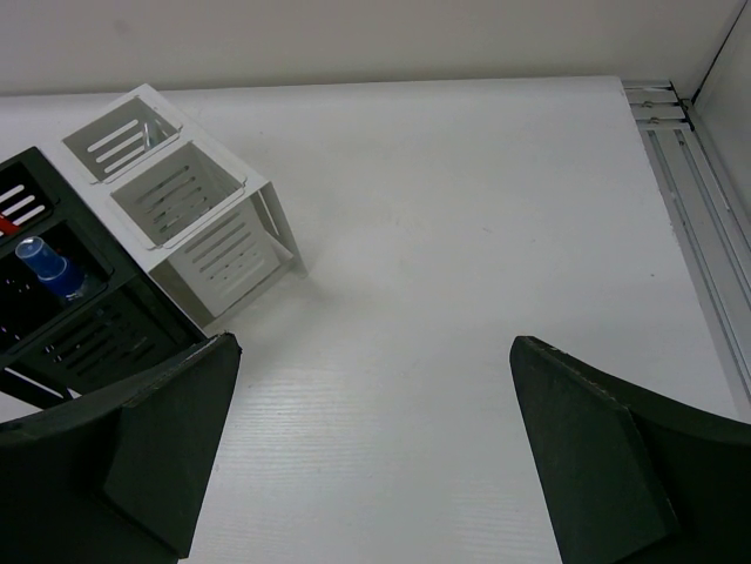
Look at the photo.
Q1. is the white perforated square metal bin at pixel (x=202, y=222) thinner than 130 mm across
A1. Yes

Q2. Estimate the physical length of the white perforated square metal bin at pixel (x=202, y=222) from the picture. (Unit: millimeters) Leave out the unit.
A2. 206

